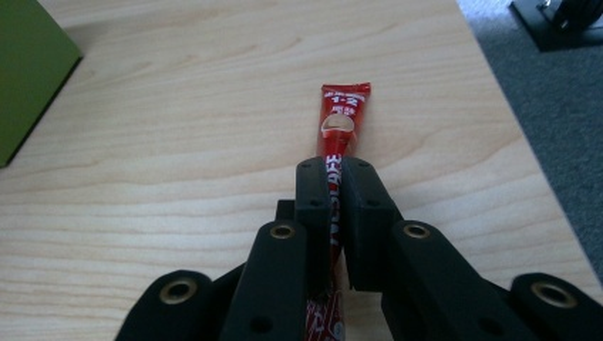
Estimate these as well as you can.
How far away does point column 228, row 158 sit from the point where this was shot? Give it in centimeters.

Approximately 16.5 cm.

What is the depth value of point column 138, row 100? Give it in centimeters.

Depth: 21.2 cm.

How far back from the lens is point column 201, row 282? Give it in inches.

2.4 in.

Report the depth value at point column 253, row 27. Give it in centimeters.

Depth: 23.8 cm.

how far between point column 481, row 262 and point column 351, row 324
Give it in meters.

Just about 0.053 m.

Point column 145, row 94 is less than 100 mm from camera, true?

No.

